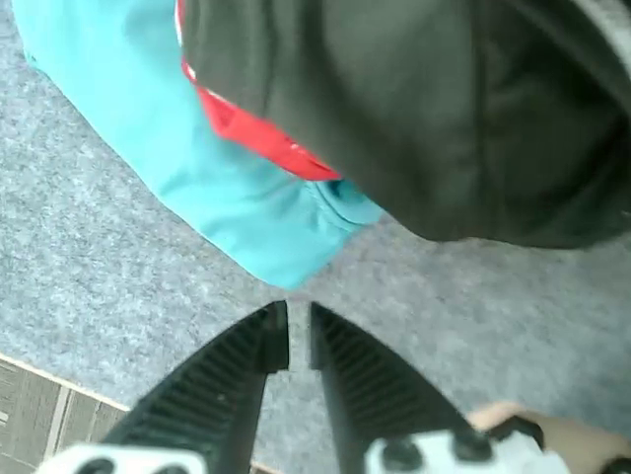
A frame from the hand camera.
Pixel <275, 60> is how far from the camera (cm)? about 10.5 centimeters
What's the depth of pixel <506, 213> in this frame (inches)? about 6.0 inches
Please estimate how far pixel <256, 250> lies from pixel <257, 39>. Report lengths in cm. about 9.9 centimeters
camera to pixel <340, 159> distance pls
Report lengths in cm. about 11.8 centimeters
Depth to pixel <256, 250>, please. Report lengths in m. about 0.188 meters
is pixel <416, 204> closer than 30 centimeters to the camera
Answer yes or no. yes
